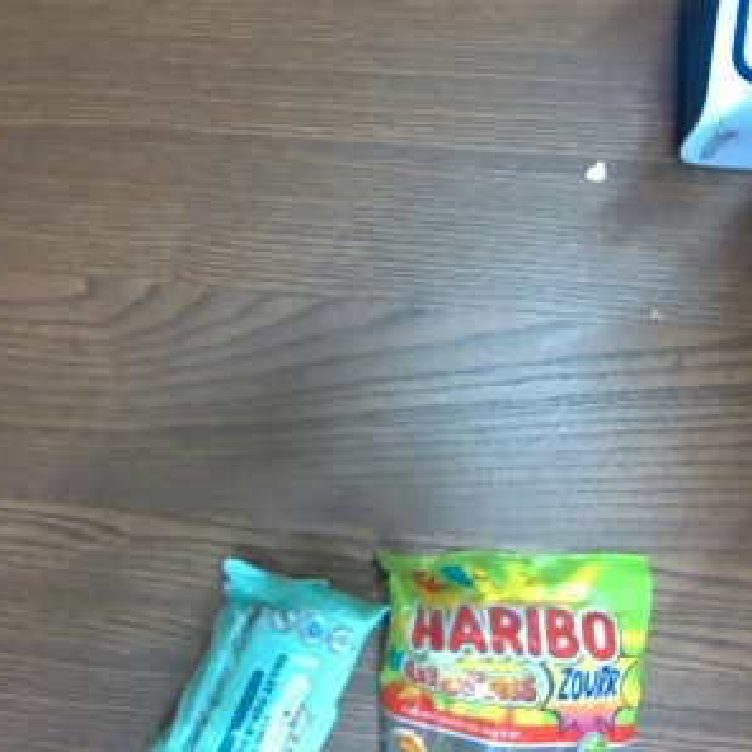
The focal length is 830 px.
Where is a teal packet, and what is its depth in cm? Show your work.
Position in the image: (262, 692)
Edge pixels: (205, 653), (336, 704)
Size in the image = √((336 − 205)² + (704 − 653)²) = 141 px
True size ≈ 6.7 cm
Depth = focal length × true size ÷ size in the image = 830 × 6.7 ÷ 141 = 39.4 cm
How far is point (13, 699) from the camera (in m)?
0.425
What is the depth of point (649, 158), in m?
0.465
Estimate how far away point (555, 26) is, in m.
0.478
